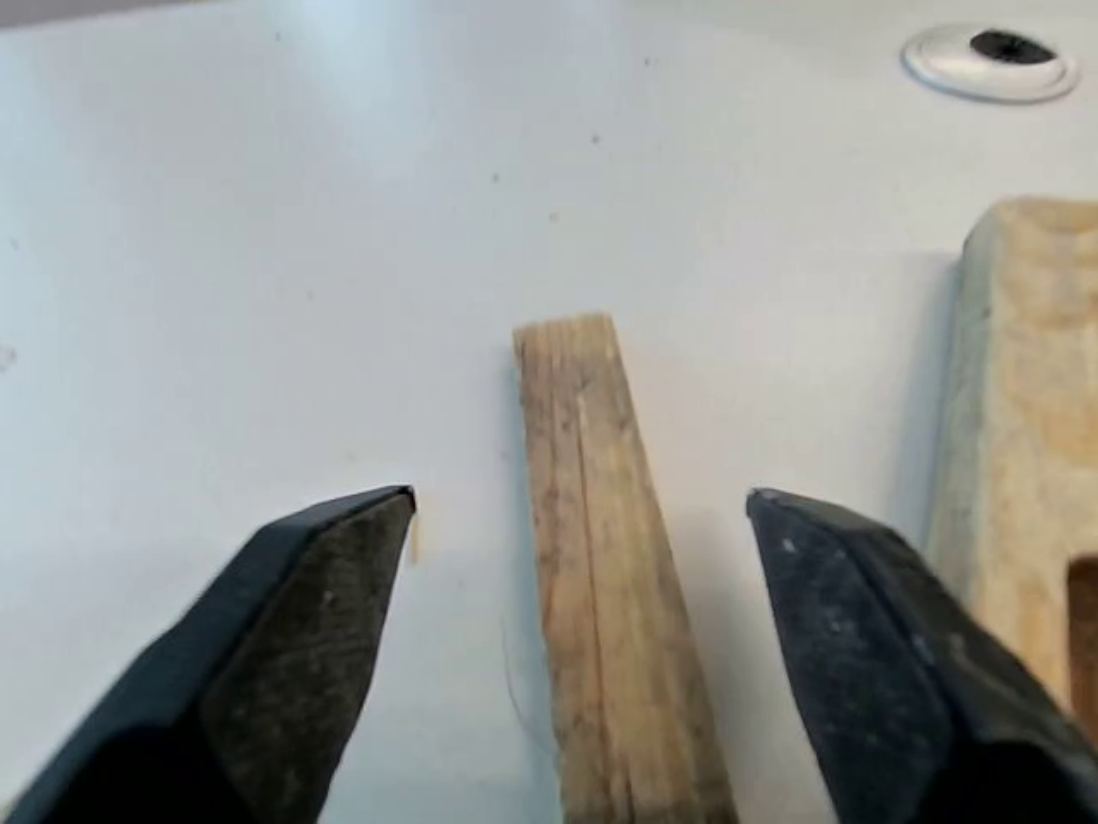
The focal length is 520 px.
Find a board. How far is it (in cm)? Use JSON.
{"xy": [639, 745], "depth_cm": 8.3}
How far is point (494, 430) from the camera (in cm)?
13.5
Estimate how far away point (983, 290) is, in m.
0.126
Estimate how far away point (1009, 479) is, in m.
0.097
